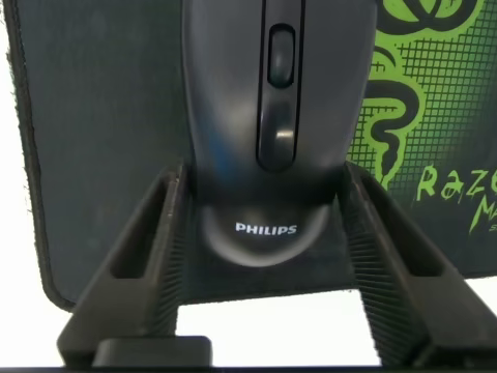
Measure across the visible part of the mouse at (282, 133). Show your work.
Actual size ≈ 5.1 cm
Edges: (188, 133), (353, 133)
Apparent size = 353 - 188 = 165 px
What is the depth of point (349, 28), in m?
0.092
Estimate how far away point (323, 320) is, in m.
0.188
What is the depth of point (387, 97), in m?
0.155
